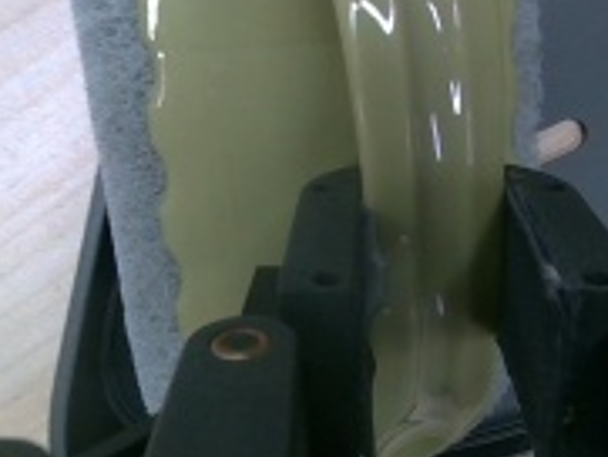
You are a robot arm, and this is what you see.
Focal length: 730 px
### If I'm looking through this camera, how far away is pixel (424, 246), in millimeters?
101 mm

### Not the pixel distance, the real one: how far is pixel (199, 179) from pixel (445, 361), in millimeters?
54 mm

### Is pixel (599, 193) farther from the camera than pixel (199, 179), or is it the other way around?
pixel (599, 193)

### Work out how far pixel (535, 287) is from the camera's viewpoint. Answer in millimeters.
84 mm

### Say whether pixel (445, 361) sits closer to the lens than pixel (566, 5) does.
yep

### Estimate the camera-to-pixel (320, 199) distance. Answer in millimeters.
96 mm

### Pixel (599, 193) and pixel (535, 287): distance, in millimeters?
108 mm

